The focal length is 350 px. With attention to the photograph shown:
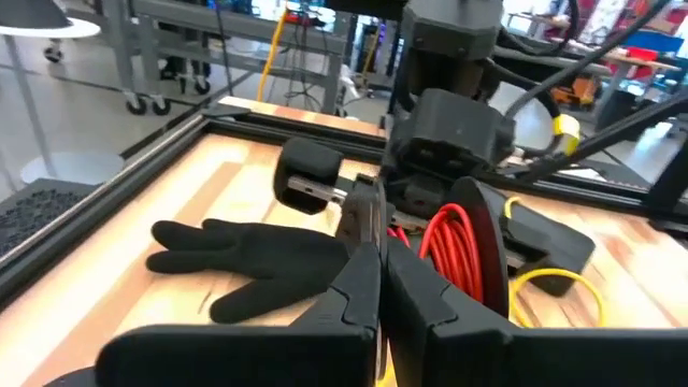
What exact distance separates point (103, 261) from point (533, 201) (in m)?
0.558

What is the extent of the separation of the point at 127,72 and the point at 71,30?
3.151 feet

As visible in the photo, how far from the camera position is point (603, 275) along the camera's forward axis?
1.340 ft

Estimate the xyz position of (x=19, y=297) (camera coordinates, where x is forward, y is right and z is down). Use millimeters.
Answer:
(258, -244, 75)

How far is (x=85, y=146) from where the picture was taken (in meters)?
1.828

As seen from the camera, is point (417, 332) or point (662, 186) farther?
point (662, 186)

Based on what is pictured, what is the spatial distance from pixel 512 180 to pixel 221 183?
43.0 centimetres

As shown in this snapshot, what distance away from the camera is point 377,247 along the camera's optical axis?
9.8 cm

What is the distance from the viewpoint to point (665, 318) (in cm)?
36.3

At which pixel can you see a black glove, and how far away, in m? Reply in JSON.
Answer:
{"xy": [258, 258], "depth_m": 0.307}

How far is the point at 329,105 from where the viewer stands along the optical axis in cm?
212.6

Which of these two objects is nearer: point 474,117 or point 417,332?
point 417,332

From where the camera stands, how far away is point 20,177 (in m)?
1.513

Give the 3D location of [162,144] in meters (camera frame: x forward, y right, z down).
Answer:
(0.456, -0.242, -0.069)

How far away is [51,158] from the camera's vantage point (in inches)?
63.07

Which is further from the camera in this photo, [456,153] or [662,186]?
[662,186]

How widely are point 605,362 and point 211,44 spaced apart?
2.641 metres

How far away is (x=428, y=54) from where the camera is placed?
22.8 cm
